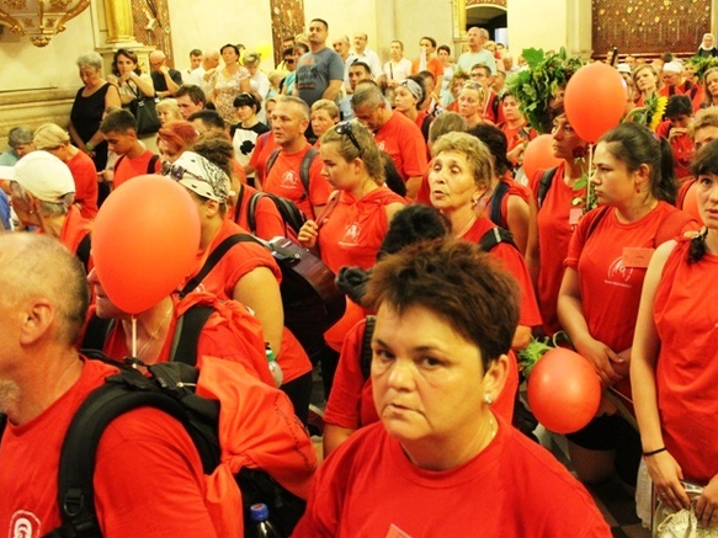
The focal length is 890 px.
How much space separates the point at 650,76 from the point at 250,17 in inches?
354

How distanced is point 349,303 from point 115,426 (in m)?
2.03

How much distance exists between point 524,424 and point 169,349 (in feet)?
4.46

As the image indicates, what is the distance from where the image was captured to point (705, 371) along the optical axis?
2994 mm

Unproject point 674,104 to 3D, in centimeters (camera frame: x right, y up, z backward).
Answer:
(224, 117, -629)

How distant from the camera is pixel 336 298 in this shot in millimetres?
3437

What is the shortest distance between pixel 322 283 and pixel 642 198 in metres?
1.41

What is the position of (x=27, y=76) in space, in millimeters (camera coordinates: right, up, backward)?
(-3183, 1846, -8598)

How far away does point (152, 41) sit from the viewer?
47.2ft

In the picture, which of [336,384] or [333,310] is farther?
[333,310]

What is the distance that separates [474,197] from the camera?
3747mm

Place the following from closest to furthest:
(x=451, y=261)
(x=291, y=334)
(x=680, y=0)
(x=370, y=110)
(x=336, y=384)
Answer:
1. (x=451, y=261)
2. (x=336, y=384)
3. (x=291, y=334)
4. (x=370, y=110)
5. (x=680, y=0)

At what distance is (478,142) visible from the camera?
383 cm

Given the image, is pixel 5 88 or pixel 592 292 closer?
pixel 592 292

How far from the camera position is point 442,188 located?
365 cm

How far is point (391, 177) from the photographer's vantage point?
571 cm

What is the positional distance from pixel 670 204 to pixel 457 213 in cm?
95

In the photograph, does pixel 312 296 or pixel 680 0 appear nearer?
pixel 312 296

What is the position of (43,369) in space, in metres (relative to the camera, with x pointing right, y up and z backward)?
(-0.69, -0.22, -1.95)

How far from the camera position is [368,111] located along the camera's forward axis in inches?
270

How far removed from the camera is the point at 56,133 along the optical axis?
6.11m

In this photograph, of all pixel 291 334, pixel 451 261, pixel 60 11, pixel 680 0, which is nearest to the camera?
pixel 451 261

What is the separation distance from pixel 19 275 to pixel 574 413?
2.12 m
